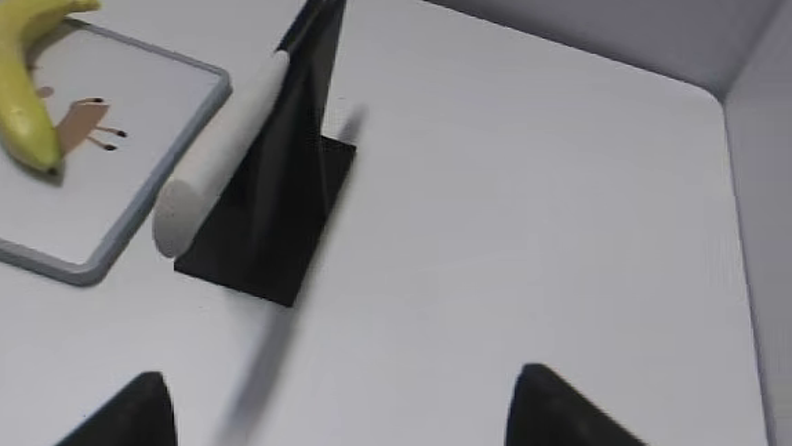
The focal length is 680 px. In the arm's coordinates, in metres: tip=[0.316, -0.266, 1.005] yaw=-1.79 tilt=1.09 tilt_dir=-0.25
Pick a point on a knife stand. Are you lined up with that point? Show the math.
Knife stand: at (271, 182)
Going straight down, the gripper lands: below the image
Gap right in the image: about -0.026 m
Gap up in the image: about 0.219 m
Image right, in the arm's axes = (cos(yaw), sin(yaw)) = (cos(-1.79), sin(-1.79)) = (-0.217, -0.976)
Image up, in the arm's axes = (-sin(yaw), cos(yaw)) = (0.976, -0.217)
Move = gap right * image right + gap up * image up = -0.026 * (-0.217, -0.976) + 0.219 * (0.976, -0.217) = (0.219, -0.022) m
Goal = tip + move = (0.316, -0.266) + (0.219, -0.022) = (0.535, -0.288) m
Length of the move = sqrt(0.219^2 + (-0.022)^2) = 0.220 m
Lined up (within 0.02 m)? 0.220 >= 0.02, so no
